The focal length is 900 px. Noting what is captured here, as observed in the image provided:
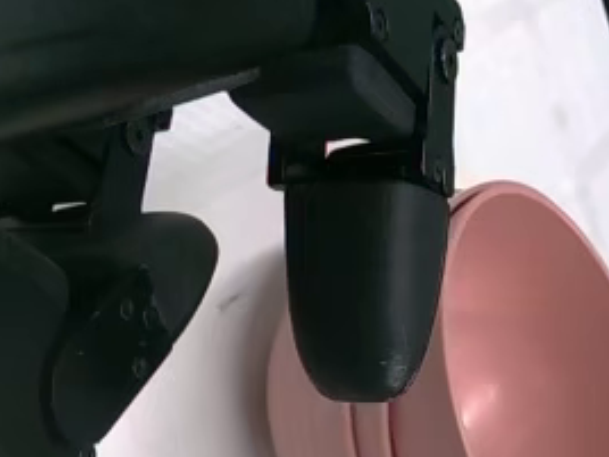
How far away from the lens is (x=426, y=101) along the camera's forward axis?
0.439 feet

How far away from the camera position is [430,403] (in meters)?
0.212

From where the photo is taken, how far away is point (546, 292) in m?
0.302

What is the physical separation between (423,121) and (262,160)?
0.550ft

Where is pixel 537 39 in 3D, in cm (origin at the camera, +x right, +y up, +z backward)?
(11.7, 9.5, -45.6)

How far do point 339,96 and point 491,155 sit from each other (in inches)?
11.67

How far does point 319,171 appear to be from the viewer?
0.458 ft

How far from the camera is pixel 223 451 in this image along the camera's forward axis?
0.879 ft

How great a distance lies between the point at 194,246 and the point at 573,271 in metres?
0.184

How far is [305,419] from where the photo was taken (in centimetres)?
23.8

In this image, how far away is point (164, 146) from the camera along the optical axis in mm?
270

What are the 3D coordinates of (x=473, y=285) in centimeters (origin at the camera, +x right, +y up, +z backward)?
(5.6, -1.9, -29.8)

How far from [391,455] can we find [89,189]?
4.61 inches

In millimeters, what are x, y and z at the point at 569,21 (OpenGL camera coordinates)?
(142, 111, -486)

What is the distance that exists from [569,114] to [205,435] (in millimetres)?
292

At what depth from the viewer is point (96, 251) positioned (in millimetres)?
132

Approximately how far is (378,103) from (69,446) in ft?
0.200

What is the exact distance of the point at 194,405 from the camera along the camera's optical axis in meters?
0.263
